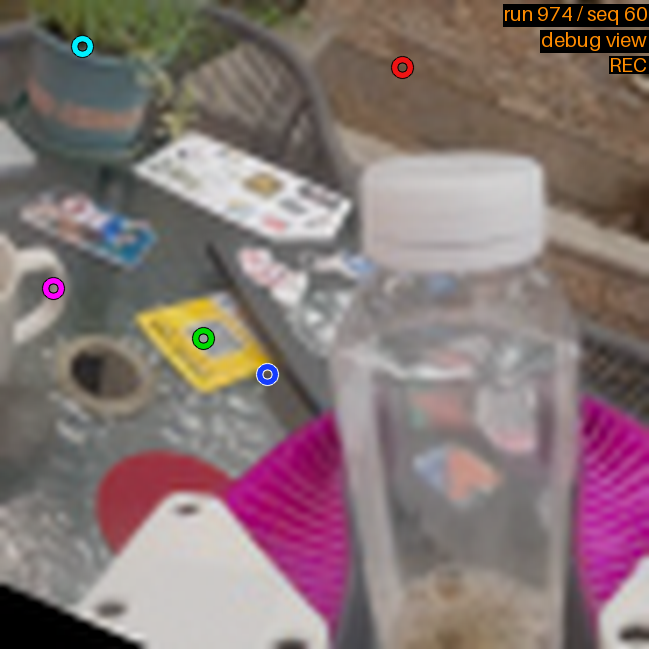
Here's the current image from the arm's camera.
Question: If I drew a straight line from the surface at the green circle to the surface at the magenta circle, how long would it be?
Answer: 5.0 inches

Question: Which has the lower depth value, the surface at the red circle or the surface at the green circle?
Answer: the surface at the green circle

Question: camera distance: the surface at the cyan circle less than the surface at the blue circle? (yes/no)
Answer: no

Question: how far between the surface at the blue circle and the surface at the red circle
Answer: 106.9 inches

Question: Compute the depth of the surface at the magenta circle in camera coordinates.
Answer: 13.8 inches

